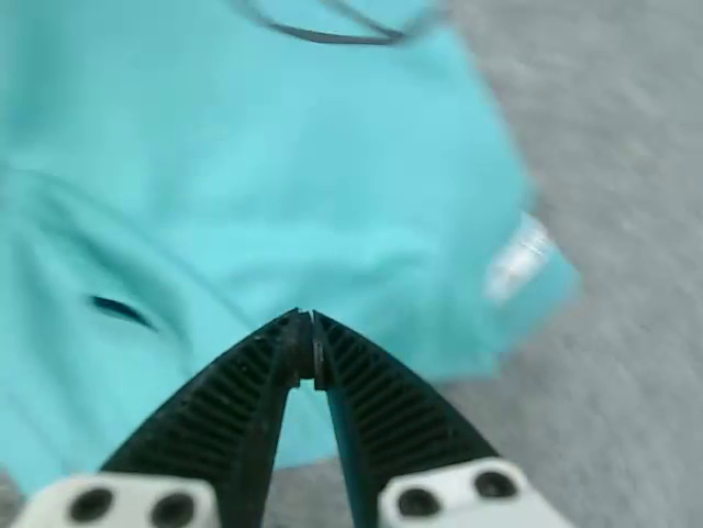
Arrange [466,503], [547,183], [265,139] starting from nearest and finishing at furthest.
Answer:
[466,503], [265,139], [547,183]

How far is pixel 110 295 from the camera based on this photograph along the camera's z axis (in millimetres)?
173

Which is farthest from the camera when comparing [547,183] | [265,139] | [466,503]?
[547,183]

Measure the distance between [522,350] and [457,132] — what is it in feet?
0.325

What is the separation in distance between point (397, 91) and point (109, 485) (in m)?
0.151

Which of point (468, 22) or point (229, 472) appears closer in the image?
point (229, 472)

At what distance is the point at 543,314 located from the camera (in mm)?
217

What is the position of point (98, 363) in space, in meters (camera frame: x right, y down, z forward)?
(-0.087, 0.038, 0.178)

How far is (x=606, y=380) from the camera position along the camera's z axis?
235 millimetres

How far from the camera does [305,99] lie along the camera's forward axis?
0.173 meters

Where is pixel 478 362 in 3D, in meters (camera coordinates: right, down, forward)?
(0.057, 0.045, 0.215)

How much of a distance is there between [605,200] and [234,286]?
0.158 m

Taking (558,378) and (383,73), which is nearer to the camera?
(383,73)

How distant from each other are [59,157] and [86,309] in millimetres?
51

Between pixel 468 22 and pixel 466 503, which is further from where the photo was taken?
pixel 468 22

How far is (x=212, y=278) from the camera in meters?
0.179

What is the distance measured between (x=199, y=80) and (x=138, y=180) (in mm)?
39

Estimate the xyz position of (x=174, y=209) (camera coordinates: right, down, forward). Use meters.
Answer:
(-0.059, -0.016, 0.171)

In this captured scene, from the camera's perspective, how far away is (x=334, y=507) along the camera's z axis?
214 mm

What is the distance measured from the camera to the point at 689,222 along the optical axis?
0.229 metres

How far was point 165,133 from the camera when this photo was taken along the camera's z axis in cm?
16.7

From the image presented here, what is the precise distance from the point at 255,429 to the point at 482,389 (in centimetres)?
15.0

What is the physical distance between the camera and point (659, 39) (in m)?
0.203
